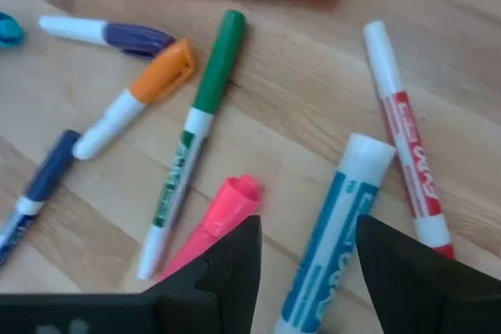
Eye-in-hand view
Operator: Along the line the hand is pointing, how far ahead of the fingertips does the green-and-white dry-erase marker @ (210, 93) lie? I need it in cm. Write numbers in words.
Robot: five centimetres
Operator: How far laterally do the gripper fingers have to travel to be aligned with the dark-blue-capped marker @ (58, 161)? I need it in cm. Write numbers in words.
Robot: thirteen centimetres to the left
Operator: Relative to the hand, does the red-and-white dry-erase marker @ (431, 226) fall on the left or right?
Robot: right
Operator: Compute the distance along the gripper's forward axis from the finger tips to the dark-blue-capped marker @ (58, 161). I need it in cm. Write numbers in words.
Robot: seven centimetres
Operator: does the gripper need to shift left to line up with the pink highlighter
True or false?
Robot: true
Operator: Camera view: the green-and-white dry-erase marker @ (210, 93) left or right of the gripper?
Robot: left
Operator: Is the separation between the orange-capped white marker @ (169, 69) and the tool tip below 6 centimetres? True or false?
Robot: false
